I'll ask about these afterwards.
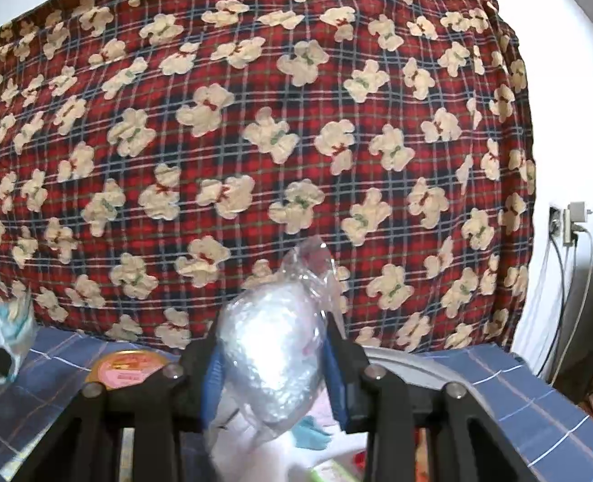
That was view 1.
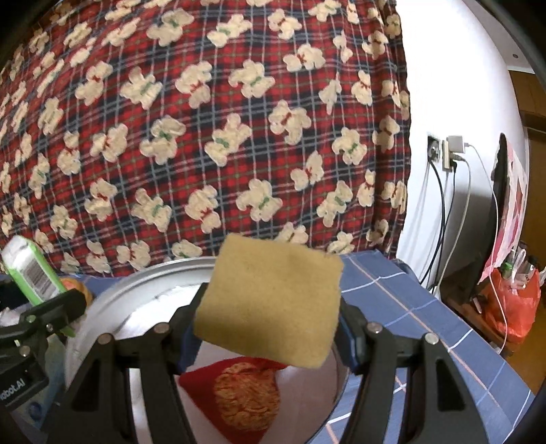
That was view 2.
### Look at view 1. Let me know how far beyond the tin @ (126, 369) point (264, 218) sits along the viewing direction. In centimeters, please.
13.4

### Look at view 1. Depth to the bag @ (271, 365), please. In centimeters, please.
8.6

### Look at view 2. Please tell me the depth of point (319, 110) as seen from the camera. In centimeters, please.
30.3

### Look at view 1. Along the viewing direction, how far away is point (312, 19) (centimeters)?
33.1

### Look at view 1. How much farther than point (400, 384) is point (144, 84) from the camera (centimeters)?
24.7

